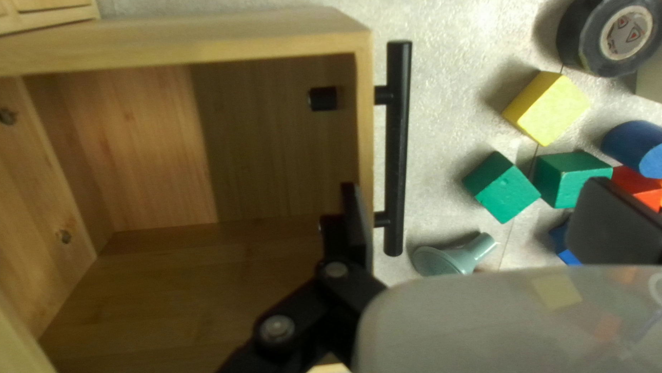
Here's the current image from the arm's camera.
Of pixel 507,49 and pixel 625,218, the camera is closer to pixel 625,218.
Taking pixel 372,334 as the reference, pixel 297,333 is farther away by 23 mm.
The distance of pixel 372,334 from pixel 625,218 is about 101 mm.
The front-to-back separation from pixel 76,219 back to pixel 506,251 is 103 mm.
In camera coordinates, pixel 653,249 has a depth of 113 mm.
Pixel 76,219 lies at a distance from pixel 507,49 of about 315 mm.
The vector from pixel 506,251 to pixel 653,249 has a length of 255 mm.
